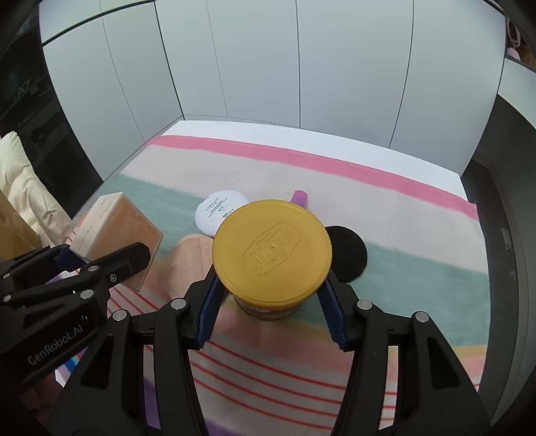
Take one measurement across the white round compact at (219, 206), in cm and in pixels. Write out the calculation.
True span ~ 5.4 cm
Edge pixels: (198, 228), (237, 190)
Span in the image = sqrt((237 - 198)**2 + (228 - 190)**2) = 54 px
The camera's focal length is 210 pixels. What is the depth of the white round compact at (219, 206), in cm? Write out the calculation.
Depth = focal length * true span / span in the image = 210 * 5.4 / 54 = 21.0 cm
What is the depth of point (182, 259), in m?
0.159
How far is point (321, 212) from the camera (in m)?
0.202
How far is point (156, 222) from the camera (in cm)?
21.1
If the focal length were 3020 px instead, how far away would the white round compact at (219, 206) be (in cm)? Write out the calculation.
Depth = focal length * true span / span in the image = 3020 * 5.4 / 54 = 302.0 cm
